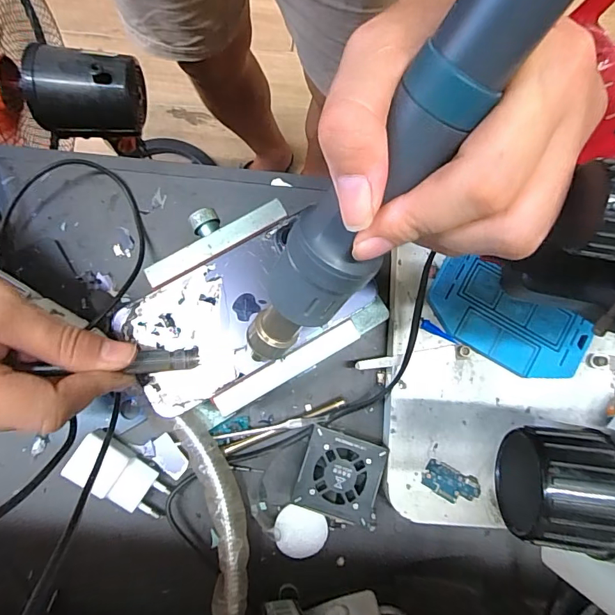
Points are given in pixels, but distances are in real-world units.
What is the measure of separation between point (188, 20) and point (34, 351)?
52.4 centimetres

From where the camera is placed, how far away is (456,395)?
321mm

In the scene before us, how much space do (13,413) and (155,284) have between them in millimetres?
109

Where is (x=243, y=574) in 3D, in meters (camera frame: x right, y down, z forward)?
(-0.043, 0.180, 0.295)

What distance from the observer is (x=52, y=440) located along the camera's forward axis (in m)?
0.33

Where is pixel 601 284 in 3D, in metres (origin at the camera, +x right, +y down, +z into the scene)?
(0.147, -0.011, 0.219)

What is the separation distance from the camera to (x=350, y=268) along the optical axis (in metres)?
0.18

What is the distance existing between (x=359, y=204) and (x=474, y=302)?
202 millimetres

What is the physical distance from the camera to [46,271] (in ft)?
1.14

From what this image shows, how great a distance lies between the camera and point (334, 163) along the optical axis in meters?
0.15

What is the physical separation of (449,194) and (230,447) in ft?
0.84

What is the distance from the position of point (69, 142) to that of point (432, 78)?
32.04 inches

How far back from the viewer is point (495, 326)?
1.044 ft

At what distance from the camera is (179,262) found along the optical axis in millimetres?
283

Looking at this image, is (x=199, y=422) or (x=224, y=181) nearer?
(x=199, y=422)

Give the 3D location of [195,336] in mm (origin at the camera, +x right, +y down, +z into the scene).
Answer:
(-70, 18, 277)

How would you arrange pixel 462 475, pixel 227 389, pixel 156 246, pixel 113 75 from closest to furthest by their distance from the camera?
pixel 227 389, pixel 462 475, pixel 156 246, pixel 113 75

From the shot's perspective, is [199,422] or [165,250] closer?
[199,422]

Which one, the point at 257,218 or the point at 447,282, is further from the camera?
the point at 447,282

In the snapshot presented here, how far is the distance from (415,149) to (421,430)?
0.737 ft

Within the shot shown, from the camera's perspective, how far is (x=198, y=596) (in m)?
0.33

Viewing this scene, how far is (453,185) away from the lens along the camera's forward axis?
0.453ft

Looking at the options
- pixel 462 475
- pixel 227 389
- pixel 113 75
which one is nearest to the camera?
pixel 227 389
